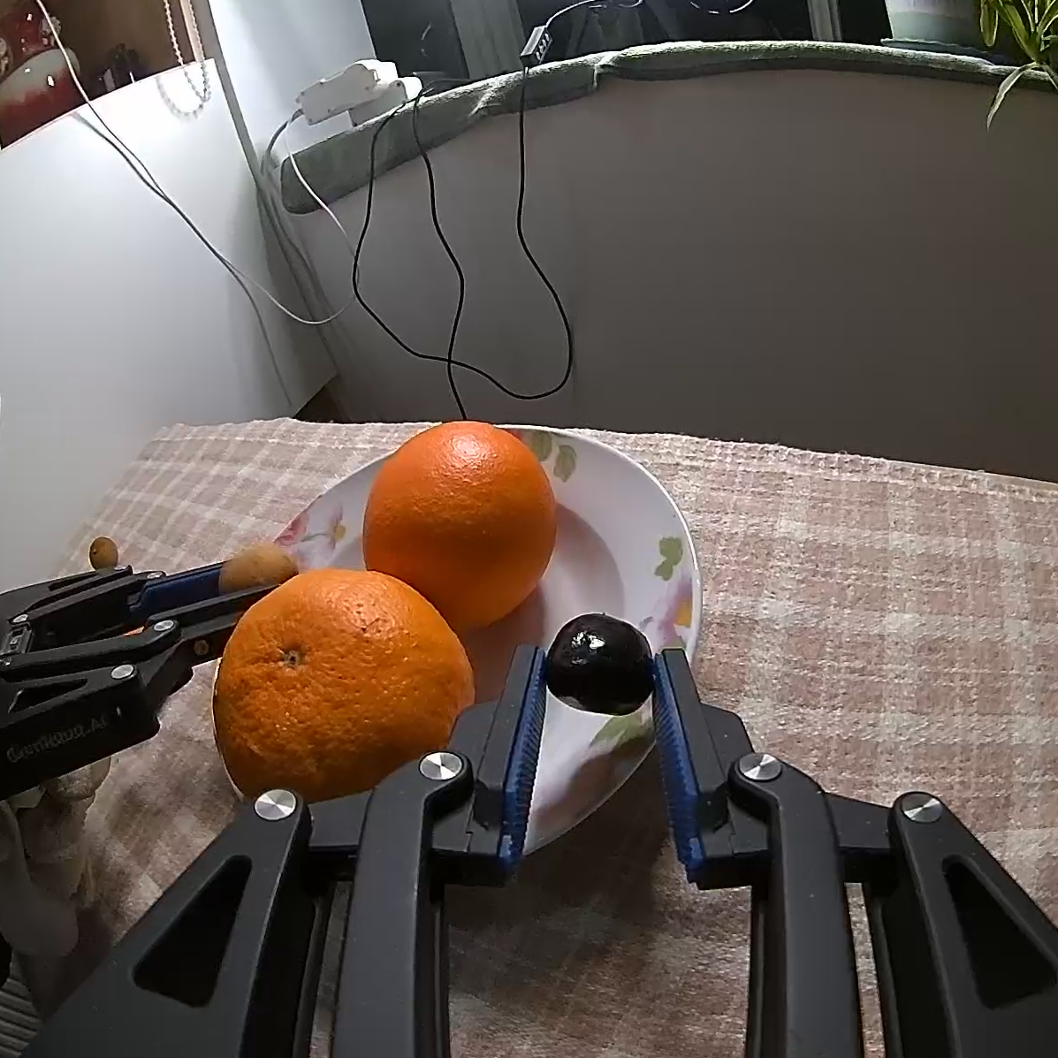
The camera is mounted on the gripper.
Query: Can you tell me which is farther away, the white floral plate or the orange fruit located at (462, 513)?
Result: It's the white floral plate.
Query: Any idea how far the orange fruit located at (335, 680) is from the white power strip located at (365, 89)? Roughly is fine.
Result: I get 61 centimeters.
